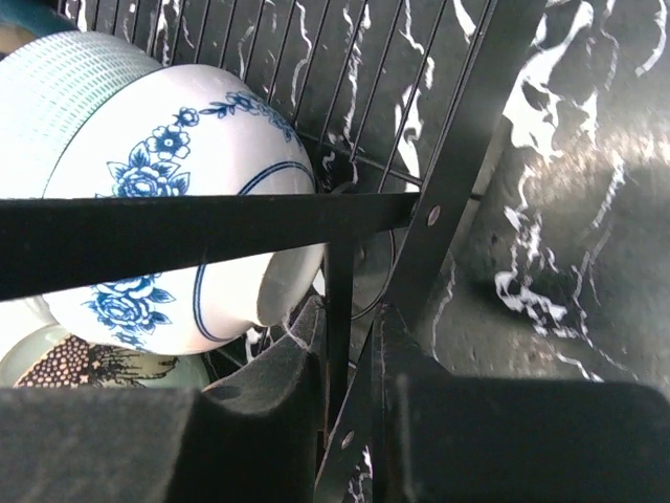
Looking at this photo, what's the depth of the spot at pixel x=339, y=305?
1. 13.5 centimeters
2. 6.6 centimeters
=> 1. 13.5 centimeters
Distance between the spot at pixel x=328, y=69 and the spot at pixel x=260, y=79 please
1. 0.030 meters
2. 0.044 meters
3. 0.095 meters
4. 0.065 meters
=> 2. 0.044 meters
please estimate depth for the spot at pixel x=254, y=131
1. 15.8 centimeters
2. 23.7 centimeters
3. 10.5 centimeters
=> 1. 15.8 centimeters
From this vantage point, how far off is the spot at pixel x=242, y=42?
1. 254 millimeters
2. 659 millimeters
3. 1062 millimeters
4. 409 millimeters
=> 1. 254 millimeters
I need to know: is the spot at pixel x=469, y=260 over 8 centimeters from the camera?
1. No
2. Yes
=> 2. Yes
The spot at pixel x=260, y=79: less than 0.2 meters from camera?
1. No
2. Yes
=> 1. No
